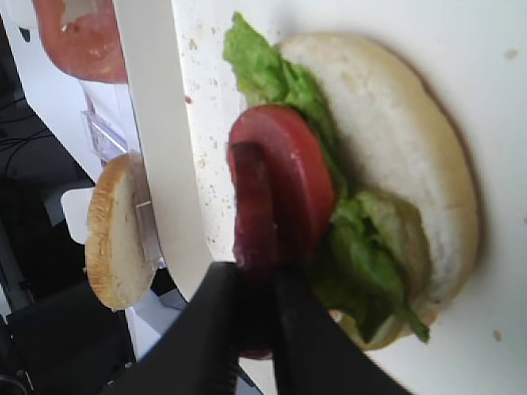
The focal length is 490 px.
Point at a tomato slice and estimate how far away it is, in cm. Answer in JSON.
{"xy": [296, 176], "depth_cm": 12.1}
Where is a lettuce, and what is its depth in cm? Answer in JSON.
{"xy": [359, 241], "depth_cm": 12.0}
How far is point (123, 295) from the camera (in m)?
0.256
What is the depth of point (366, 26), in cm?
13.0
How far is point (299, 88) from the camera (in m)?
0.132
